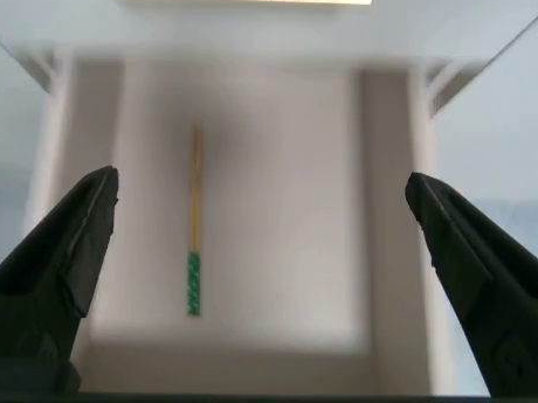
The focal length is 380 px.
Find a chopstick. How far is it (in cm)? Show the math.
Position in the image: (195, 221)
Edge pixels: (193, 315), (196, 126)
Apparent size = sqrt((196 - 193)**2 + (315 - 126)**2) = 189 px
Actual size ~ 23.2 cm
Depth = focal length * actual size / apparent size = 380 * 23.2 / 189 = 46.6 cm
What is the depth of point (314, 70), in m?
0.503
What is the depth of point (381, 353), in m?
0.409
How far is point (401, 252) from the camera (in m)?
0.358
